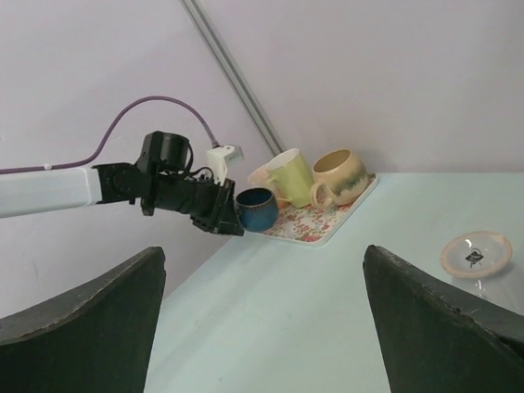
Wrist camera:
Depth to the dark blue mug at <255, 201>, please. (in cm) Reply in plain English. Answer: The camera sees the dark blue mug at <255, 201> at a depth of 81.0 cm.
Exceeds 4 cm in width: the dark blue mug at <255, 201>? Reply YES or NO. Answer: YES
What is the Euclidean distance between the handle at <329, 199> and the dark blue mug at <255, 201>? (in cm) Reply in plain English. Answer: From the handle at <329, 199> to the dark blue mug at <255, 201> it is 14.9 cm.
